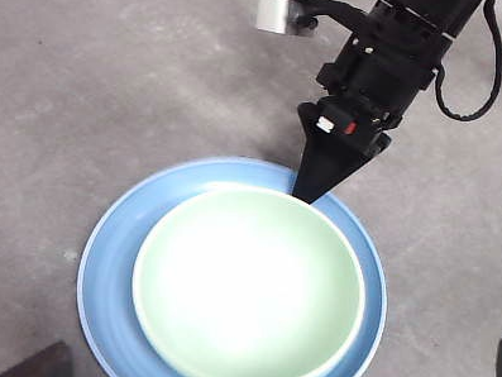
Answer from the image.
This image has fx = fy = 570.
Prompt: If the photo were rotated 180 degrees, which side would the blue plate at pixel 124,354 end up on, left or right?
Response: right

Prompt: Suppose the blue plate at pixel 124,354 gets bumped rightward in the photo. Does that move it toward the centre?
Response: yes

